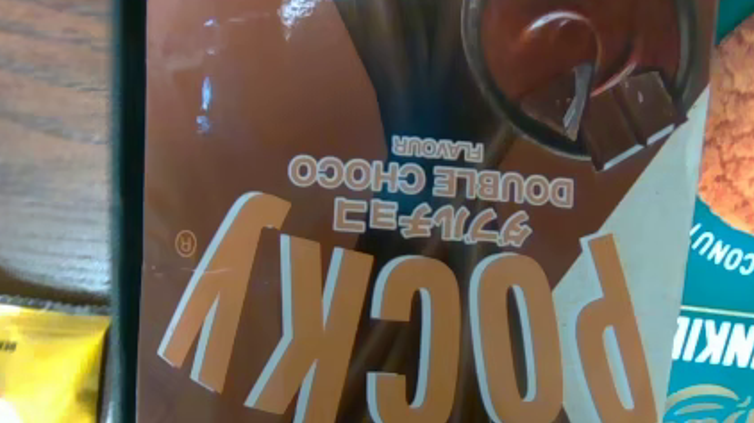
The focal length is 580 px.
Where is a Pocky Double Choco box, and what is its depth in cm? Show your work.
Position in the image: (426, 127)
Opposite edges: (143, 289), (677, 298)
Span in the image = √((677 - 143)² + (298 - 289)²) = 534 px
Actual span ≈ 6.7 cm
Depth = focal length × actual span / span in the image = 580 × 6.7 / 534 = 7.3 cm
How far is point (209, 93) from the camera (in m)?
0.069
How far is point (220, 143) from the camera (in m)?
0.069
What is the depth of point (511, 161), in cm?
7.1
